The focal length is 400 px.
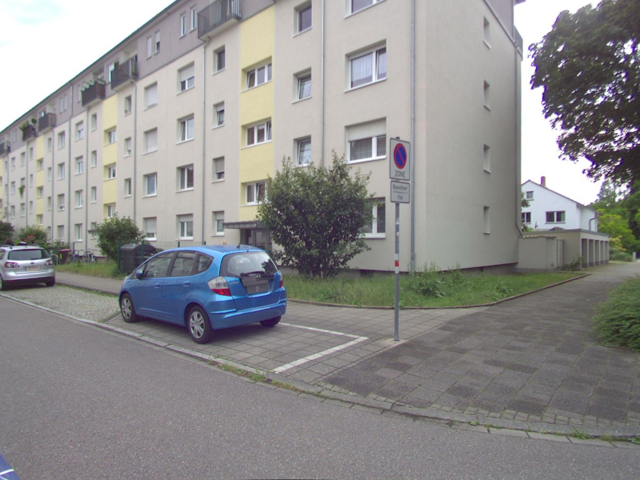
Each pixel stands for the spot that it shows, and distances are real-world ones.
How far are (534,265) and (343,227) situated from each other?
1491 cm

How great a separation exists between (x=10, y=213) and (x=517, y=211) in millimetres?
52067

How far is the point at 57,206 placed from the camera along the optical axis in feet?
114

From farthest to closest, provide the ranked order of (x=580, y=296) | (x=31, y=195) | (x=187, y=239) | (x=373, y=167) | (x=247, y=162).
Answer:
(x=31, y=195), (x=187, y=239), (x=247, y=162), (x=373, y=167), (x=580, y=296)

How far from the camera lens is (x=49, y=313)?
9.16 metres

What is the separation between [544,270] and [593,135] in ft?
23.0

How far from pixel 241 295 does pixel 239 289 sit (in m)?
0.10

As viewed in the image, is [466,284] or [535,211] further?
[535,211]

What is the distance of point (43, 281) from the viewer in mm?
13995

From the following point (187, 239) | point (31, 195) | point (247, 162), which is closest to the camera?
point (247, 162)

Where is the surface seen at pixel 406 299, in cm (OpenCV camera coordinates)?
(201, 137, 956)

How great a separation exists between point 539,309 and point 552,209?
46.3m

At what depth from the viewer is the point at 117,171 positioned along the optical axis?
27.2 meters

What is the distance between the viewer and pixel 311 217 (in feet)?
39.4

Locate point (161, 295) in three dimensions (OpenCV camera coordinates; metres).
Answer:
(-2.76, 0.93, 6.75)

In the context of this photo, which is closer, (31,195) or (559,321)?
(559,321)

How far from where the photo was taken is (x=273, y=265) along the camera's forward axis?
6.93m

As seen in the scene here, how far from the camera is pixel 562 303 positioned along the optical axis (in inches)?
416

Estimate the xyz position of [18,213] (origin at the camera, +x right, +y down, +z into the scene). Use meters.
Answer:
(-34.04, -2.92, 42.54)

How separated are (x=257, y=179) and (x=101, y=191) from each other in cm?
1728

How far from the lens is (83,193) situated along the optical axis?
102ft

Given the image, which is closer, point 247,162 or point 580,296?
point 580,296

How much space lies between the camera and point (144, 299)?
7.20 metres
